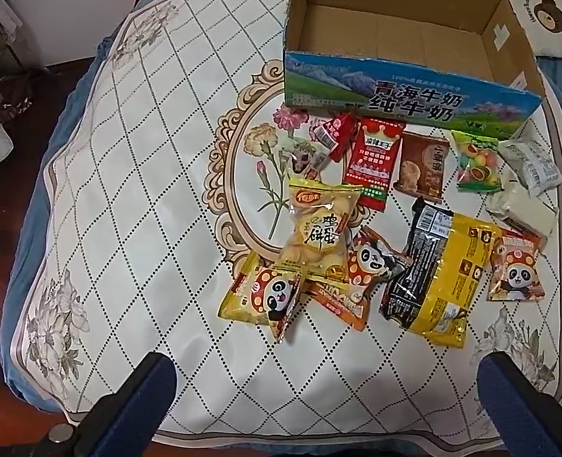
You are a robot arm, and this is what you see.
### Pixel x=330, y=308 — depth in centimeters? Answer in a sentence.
The estimated depth of pixel x=330, y=308 from the camera is 32.5 centimetres.

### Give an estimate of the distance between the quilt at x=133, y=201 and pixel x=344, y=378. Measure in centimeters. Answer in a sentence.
The Euclidean distance from the quilt at x=133, y=201 to pixel x=344, y=378 measures 27.5 centimetres.

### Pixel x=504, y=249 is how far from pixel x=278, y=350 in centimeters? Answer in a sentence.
The 3D distance between pixel x=278, y=350 and pixel x=504, y=249 comes to 24.7 centimetres.

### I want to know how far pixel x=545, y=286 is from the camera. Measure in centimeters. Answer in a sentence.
The distance from the camera to pixel x=545, y=286 is 31.0 centimetres.

